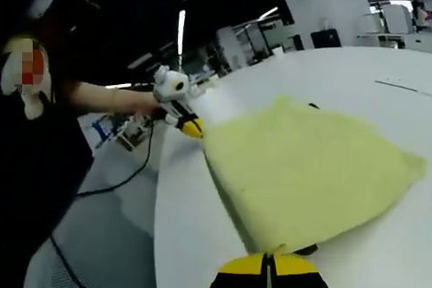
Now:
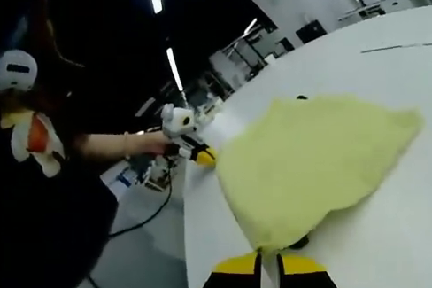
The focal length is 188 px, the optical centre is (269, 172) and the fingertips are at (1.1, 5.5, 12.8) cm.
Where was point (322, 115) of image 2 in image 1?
[333, 131]
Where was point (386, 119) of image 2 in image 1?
[397, 156]
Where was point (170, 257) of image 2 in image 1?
[137, 228]
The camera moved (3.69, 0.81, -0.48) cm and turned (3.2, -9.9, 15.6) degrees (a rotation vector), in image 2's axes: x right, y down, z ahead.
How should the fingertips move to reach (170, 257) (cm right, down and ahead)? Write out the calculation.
Match in image 1: (137, 228)
Lens distortion: too large to triangulate
Depth by eye ≈ 27.9 cm
Right of the camera ≈ -17.8 cm
Down from the camera ≈ 15.3 cm
From the fingertips = (right, down, depth) - fingertips = (-17.8, 15.3, 27.9) - (1.1, 5.5, 12.8) = (-18.9, 9.8, 15.1) cm
Between the fingers? no
